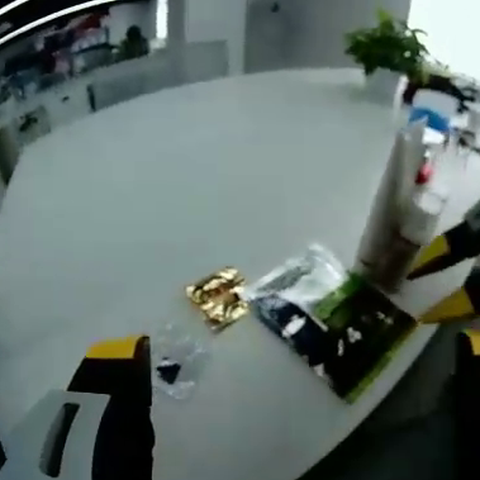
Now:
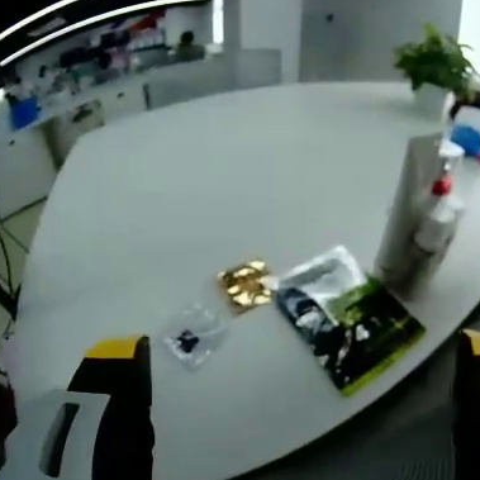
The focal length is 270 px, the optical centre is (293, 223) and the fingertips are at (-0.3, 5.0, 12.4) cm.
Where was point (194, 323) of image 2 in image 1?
[172, 347]
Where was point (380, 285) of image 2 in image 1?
[362, 280]
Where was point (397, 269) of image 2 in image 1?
[379, 262]
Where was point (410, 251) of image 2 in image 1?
[395, 244]
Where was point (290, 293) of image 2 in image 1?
[270, 301]
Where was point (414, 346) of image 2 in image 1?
[408, 340]
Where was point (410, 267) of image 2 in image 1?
[395, 260]
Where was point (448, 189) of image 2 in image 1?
[429, 177]
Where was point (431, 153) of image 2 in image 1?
[416, 142]
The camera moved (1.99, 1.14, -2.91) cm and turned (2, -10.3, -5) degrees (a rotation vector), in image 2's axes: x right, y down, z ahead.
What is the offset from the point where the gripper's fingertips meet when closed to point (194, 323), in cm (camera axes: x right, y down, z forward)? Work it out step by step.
Match in image 1: (172, 347)
Lens distortion: too large to triangulate
Depth ~ 26.4 cm
Right of the camera ~ -10.7 cm
Down from the camera ~ 10.9 cm
From the fingertips = (right, down, depth) - fingertips = (-10.7, 10.9, 26.4) - (-0.3, 5.0, 12.4) = (-10.4, 5.9, 14.0) cm
If I closed now, would that point be between the fingertips? no
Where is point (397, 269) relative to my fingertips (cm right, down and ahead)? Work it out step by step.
Match in image 1: (379, 262)
Lens distortion: too large to triangulate
Depth ~ 27.3 cm
Right of the camera ~ 11.2 cm
Down from the camera ~ 4.9 cm
From the fingertips = (right, down, depth) - fingertips = (11.2, 4.9, 27.3) - (-0.3, 5.0, 12.4) = (11.5, -0.1, 14.9) cm
If I closed now, would that point be between the fingertips? no
